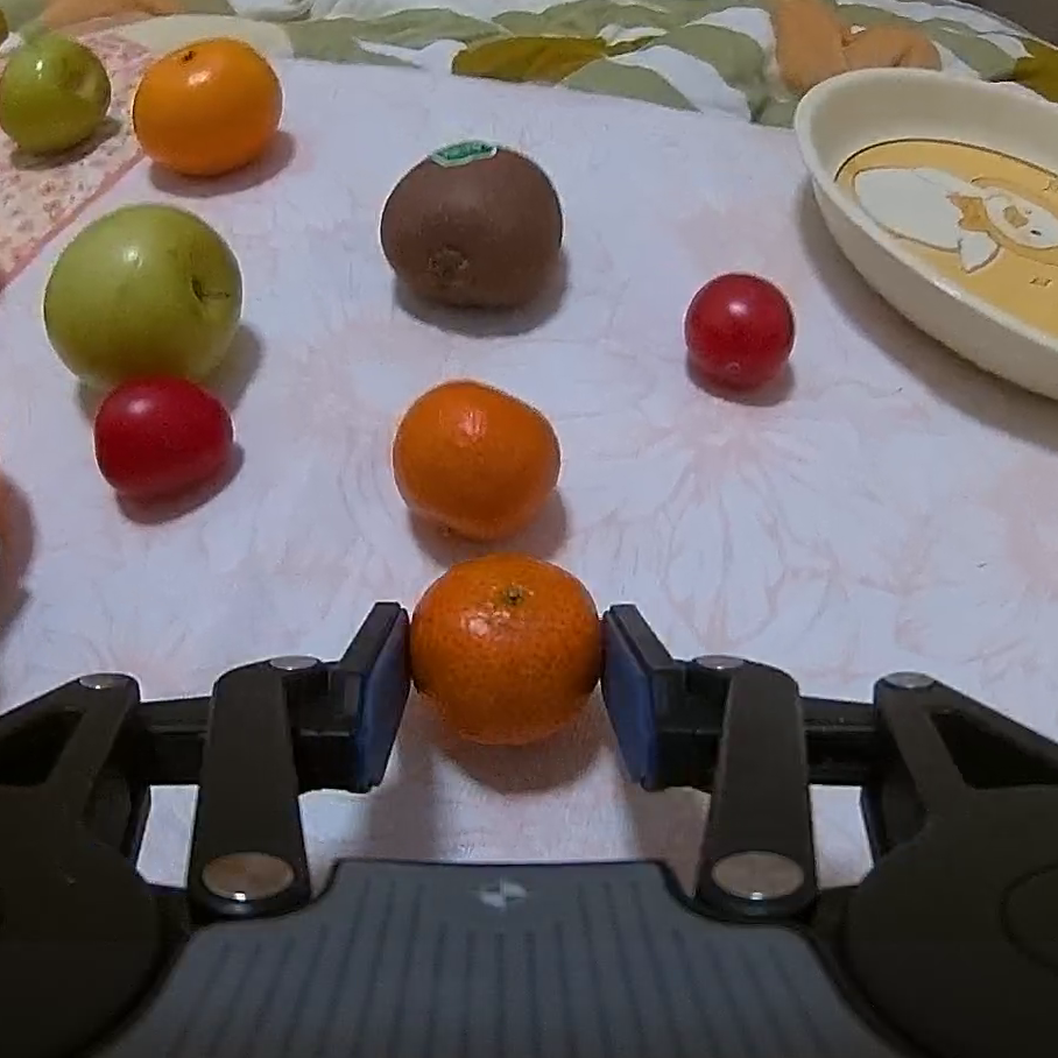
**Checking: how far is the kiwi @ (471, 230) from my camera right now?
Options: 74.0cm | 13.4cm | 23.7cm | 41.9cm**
23.7cm

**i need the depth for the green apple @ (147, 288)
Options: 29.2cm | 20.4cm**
20.4cm

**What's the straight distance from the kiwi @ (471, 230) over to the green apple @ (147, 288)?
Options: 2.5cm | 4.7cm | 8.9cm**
8.9cm

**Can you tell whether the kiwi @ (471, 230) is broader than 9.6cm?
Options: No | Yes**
No

